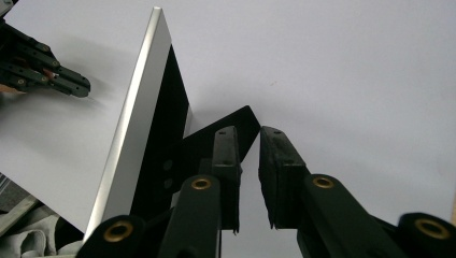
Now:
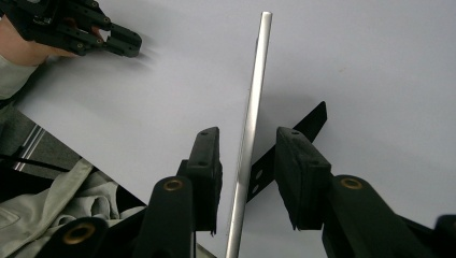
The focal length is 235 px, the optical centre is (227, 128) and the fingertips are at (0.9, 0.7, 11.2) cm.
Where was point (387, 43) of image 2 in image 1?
[310, 59]
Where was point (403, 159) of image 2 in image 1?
[333, 159]
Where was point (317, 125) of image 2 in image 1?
[251, 131]
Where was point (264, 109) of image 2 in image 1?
[200, 121]
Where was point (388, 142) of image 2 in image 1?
[318, 144]
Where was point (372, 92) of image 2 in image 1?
[300, 101]
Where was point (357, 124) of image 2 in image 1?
[289, 129]
